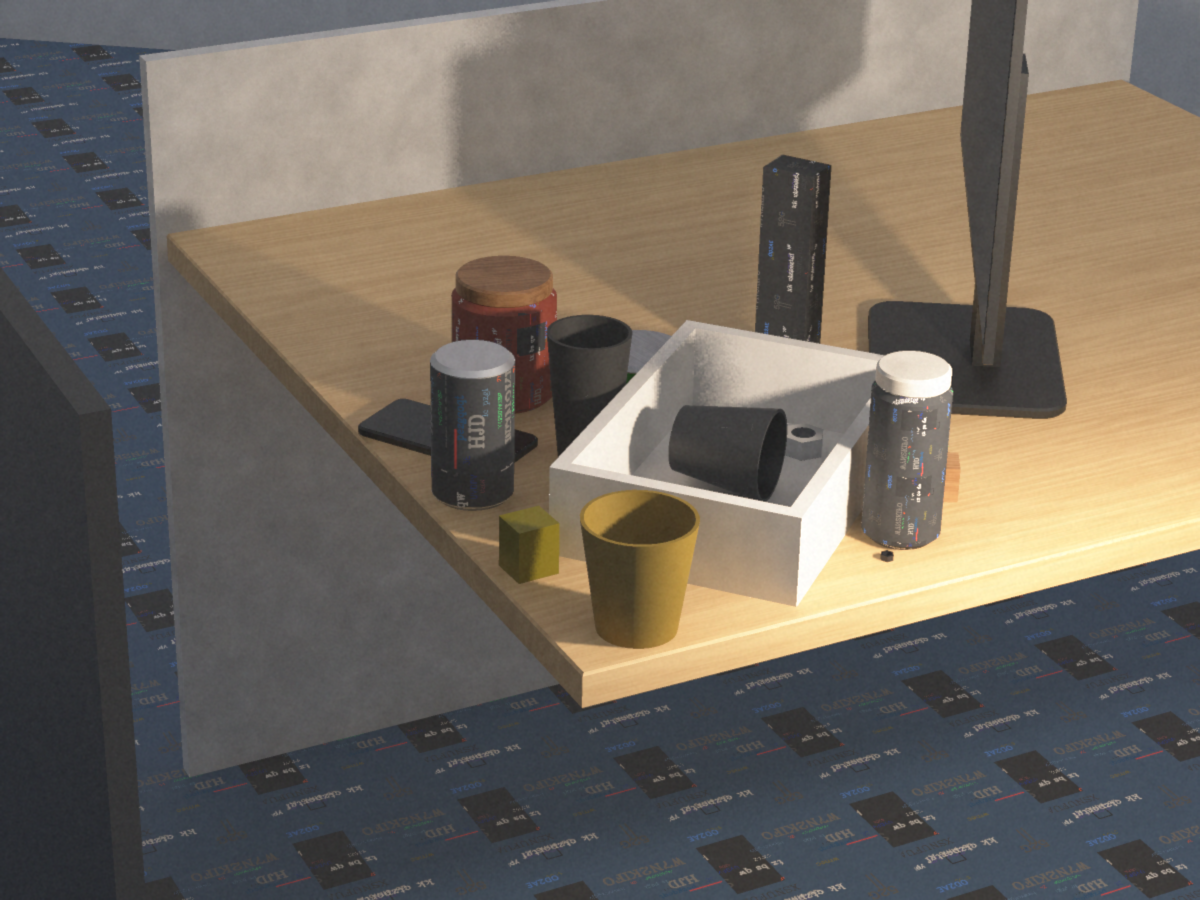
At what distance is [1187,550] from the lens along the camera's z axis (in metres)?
2.097

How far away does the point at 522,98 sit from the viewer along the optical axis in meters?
2.700

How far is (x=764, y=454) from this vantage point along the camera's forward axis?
2.117 metres

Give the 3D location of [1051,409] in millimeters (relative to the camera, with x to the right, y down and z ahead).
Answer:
(386, -35, 2241)

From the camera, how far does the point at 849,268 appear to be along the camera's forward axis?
253.4cm

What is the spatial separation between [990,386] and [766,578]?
0.420 metres

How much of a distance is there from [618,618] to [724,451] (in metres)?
0.231

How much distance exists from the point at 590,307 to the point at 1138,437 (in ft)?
1.732

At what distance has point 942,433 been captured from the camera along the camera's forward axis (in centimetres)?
199.2

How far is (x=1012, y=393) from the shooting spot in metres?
2.266

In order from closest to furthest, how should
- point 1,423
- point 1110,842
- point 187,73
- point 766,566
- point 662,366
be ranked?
1. point 1,423
2. point 766,566
3. point 662,366
4. point 187,73
5. point 1110,842

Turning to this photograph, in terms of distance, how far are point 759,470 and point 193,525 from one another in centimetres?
82.8

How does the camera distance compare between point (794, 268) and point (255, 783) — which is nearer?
point (794, 268)

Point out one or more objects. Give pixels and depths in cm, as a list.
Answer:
- jar [509, 317]: 218.6 cm
- cup [730, 447]: 205.7 cm

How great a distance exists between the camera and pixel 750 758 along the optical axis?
2.914 m

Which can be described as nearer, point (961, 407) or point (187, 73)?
point (961, 407)

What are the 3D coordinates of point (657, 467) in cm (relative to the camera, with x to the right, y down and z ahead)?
(4.7, 1.4, 214.3)

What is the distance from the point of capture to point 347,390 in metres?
2.268
